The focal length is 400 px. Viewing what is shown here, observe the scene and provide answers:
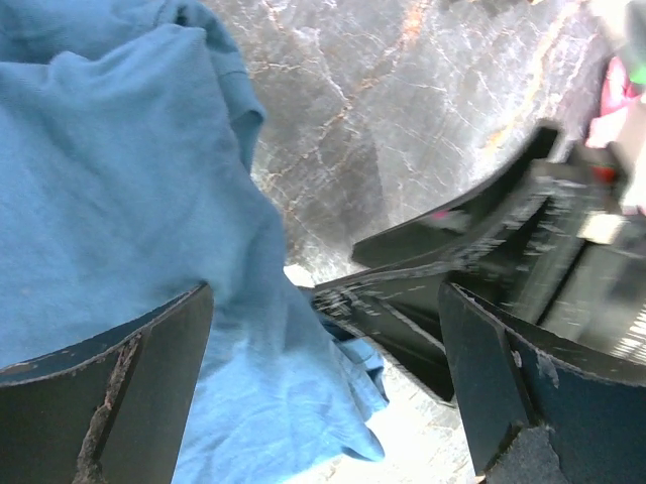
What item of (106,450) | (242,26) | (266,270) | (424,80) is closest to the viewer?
(106,450)

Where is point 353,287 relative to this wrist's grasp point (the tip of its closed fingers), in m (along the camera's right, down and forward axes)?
(0.013, 0.001, 0.027)

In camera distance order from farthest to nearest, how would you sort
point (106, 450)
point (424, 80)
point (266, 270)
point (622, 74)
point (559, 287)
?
1. point (622, 74)
2. point (424, 80)
3. point (266, 270)
4. point (559, 287)
5. point (106, 450)

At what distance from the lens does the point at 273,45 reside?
0.658 ft

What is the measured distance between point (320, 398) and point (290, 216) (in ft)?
0.326

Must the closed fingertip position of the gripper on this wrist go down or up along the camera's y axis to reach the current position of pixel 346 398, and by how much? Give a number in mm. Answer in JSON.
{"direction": "down", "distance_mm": 53}

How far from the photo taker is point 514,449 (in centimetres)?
8.9

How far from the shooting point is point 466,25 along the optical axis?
24.7 centimetres

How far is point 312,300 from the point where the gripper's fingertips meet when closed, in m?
0.043

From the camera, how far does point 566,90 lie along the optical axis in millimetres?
296

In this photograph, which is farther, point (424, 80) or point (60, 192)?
point (424, 80)

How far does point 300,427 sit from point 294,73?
0.184 m

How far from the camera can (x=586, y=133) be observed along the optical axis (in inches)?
12.48

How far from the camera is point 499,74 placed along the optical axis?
0.872 ft

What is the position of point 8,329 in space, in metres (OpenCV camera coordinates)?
(-0.116, 0.031, 0.142)

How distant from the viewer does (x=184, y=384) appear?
0.120m

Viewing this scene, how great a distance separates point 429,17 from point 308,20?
0.259 feet

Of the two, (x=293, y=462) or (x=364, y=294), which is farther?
(x=293, y=462)

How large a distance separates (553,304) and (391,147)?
5.54 inches

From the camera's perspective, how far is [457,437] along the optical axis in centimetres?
33.2

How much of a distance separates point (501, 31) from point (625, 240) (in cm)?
20.3

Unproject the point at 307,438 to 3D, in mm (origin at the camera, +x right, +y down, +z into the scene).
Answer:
(-11, 101, 204)

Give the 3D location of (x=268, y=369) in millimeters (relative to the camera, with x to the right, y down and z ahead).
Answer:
(-25, 52, 164)

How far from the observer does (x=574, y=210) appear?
11.5cm

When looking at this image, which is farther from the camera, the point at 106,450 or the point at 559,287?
the point at 559,287

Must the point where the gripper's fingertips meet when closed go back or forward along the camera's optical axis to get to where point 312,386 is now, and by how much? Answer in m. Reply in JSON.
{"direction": "forward", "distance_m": 0.022}

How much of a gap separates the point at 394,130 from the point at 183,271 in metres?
0.153
